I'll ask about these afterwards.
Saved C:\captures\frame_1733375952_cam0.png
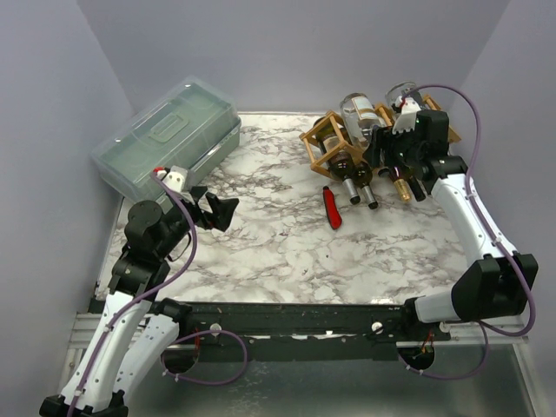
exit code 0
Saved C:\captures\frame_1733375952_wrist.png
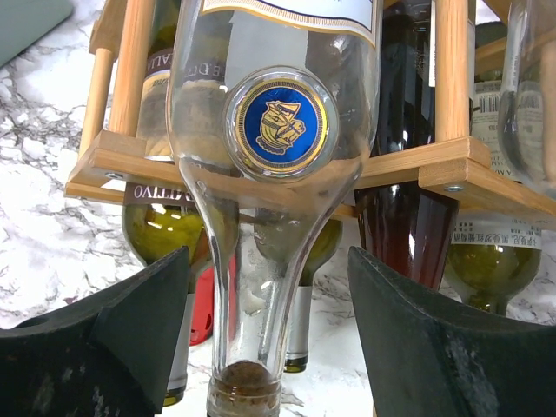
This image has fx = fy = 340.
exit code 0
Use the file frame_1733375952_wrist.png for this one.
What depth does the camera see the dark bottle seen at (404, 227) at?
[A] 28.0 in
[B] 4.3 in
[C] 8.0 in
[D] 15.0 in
[C]
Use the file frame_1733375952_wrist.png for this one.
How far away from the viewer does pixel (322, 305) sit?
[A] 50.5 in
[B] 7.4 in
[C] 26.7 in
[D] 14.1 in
[D]
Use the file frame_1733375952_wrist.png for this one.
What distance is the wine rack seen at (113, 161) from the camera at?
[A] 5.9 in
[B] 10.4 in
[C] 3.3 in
[A]
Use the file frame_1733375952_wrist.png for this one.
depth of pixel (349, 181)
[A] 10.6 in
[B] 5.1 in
[B]
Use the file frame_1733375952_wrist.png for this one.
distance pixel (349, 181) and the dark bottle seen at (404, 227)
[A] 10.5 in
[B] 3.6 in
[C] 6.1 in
[B]
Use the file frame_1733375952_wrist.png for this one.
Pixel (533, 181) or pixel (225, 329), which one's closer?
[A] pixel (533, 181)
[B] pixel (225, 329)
[B]
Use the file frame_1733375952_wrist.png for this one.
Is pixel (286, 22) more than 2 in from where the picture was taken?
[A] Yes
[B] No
[A]
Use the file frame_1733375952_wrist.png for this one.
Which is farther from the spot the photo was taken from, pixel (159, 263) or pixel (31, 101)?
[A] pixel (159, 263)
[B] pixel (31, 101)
[B]
